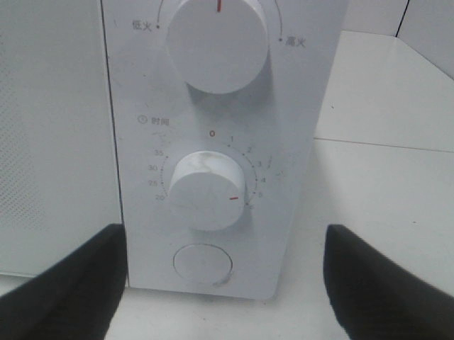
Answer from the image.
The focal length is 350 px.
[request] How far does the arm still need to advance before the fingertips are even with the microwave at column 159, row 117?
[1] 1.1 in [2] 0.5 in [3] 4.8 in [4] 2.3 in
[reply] 4
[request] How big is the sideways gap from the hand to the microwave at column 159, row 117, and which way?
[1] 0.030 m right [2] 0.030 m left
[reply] 2
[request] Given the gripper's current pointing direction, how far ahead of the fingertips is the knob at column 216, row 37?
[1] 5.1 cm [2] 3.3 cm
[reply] 2
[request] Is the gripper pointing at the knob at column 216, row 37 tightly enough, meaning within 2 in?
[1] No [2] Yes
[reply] 1
